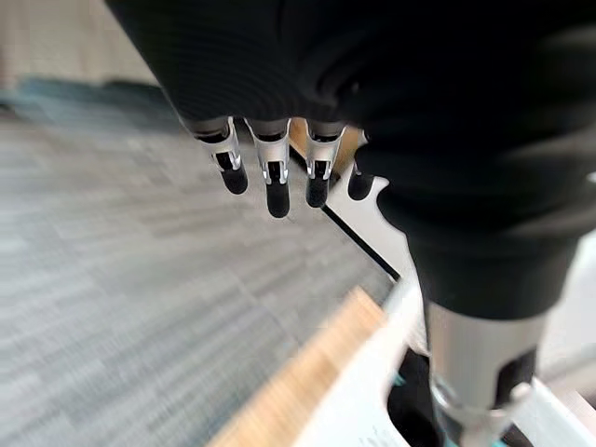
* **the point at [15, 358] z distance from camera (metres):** 0.498
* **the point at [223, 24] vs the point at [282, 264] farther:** point at [282, 264]
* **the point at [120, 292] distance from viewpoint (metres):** 0.685
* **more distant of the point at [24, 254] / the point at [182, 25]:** point at [24, 254]
